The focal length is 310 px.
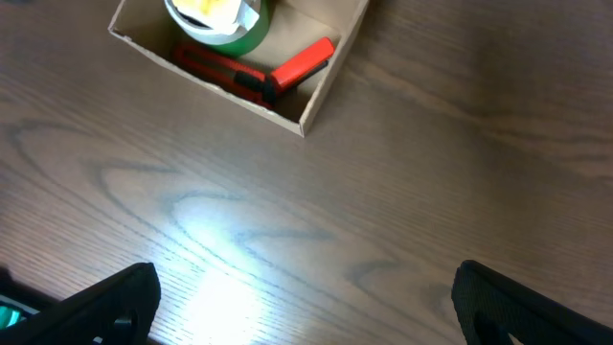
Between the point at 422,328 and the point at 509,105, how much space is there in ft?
0.91

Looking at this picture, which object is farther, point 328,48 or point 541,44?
point 541,44

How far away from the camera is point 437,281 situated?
1.187ft

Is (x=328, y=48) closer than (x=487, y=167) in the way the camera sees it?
Yes

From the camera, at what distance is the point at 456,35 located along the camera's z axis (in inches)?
14.18

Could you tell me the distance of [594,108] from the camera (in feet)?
1.17

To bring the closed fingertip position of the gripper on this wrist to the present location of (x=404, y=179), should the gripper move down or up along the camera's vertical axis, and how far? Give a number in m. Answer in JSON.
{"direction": "up", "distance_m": 0.025}

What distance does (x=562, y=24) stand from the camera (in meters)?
0.36

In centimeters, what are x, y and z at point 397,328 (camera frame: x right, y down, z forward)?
(11.1, 18.5, 36.3)

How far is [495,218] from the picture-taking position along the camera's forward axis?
0.36 m

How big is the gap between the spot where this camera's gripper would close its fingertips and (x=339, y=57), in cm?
25.6

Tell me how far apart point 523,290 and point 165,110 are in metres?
0.38

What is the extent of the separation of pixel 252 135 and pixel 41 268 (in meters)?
0.30

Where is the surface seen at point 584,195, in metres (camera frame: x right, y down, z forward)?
(0.326, 0.028, 0.357)

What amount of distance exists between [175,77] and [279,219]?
208 mm

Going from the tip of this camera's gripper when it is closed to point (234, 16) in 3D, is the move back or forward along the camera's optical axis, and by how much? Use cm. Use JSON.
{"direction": "forward", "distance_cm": 16.7}

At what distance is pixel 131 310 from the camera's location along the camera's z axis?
81 millimetres

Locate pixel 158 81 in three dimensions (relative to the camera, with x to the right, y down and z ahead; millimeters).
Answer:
(-172, -106, 367)

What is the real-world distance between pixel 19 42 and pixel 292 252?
0.41 metres

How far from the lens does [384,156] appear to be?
363mm

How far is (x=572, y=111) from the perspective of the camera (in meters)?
0.36

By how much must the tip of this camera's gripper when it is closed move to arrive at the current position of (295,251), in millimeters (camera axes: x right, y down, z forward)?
(-10, 60, 271)

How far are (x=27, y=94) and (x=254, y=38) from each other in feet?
0.94

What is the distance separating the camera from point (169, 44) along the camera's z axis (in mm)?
357
